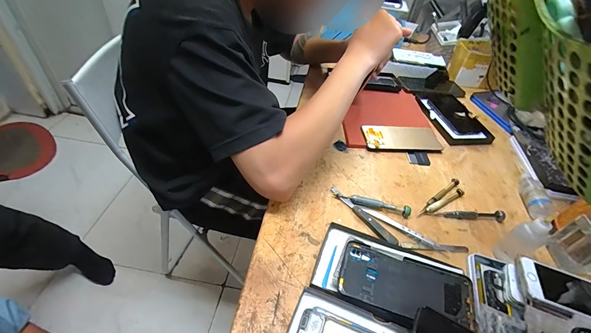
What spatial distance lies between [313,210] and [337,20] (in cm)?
77.6

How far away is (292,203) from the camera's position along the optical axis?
0.474m

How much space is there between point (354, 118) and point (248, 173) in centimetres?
31.3

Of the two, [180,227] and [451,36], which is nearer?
[451,36]

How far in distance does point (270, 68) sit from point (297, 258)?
1594mm

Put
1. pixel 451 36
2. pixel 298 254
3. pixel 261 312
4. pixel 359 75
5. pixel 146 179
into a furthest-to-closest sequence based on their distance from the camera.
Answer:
pixel 451 36, pixel 146 179, pixel 359 75, pixel 298 254, pixel 261 312

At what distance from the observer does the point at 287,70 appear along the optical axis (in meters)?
1.958

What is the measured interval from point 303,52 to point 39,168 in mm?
1236

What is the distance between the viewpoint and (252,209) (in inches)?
26.83

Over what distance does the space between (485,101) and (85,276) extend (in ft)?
4.311

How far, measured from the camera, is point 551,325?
11.00 inches

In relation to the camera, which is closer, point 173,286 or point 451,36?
point 451,36

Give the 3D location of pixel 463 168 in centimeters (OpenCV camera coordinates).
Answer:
(32.6, 0.3, 57.2)

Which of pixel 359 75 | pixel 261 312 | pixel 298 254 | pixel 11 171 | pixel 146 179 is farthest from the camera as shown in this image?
pixel 11 171

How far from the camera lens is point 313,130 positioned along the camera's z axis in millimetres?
431

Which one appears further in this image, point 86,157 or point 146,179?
point 86,157

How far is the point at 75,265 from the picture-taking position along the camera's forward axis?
974mm

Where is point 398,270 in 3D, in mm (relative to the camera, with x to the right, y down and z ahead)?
(132, 133, 378)

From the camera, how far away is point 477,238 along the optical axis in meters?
0.463

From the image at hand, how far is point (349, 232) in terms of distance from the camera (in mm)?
428

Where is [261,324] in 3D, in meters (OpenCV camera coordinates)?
(-0.040, 0.184, 0.345)

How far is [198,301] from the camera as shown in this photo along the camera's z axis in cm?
101.5

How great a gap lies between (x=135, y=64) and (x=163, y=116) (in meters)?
0.094
